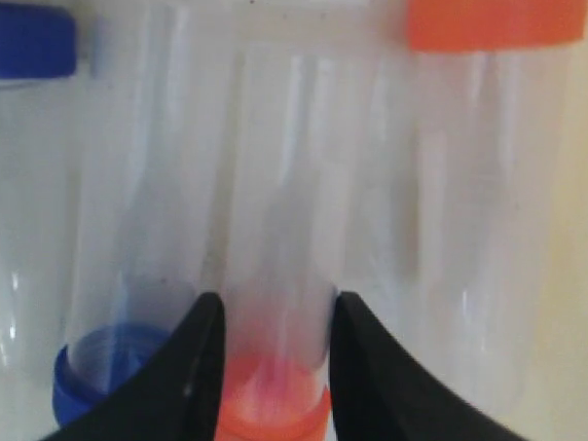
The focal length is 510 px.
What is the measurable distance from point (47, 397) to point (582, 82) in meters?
0.16

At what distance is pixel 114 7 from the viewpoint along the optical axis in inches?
4.10

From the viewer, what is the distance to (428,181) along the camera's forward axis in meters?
0.12

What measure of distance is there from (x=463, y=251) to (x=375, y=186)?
0.102 feet

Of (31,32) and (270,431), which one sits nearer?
(31,32)

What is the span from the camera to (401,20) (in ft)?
0.36

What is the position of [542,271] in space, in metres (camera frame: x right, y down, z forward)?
(0.065, 0.013, 0.138)

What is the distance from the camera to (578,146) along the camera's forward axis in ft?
0.41

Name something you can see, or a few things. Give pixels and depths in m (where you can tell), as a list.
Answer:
- clear orange-capped tube (281, 229)
- blue-capped tube (127, 281): 0.123 m

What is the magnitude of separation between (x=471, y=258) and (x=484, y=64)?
49 mm

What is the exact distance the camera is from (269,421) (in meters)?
0.12

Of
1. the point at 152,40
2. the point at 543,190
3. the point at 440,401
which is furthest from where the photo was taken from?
the point at 543,190

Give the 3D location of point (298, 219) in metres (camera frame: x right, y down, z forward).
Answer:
(0.001, 0.000, 0.120)

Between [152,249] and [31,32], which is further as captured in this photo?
[152,249]

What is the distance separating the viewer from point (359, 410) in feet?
0.29

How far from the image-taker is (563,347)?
0.487 feet

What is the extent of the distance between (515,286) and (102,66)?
0.12 m

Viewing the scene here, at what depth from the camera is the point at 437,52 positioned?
10.9 centimetres
